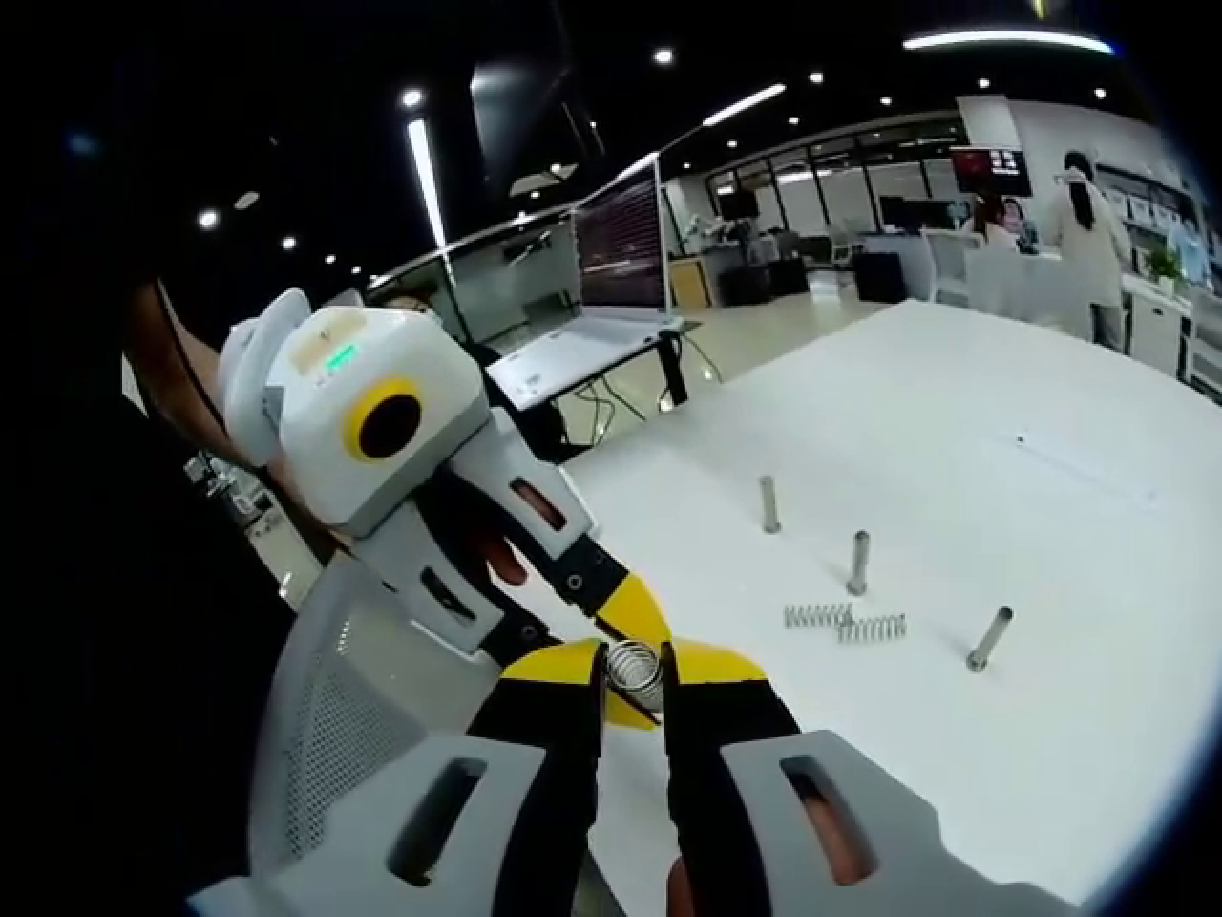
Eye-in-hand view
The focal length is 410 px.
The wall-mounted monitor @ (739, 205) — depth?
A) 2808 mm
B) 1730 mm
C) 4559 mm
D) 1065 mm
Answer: C) 4559 mm
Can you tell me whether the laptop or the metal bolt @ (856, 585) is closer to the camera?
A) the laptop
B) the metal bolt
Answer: B) the metal bolt
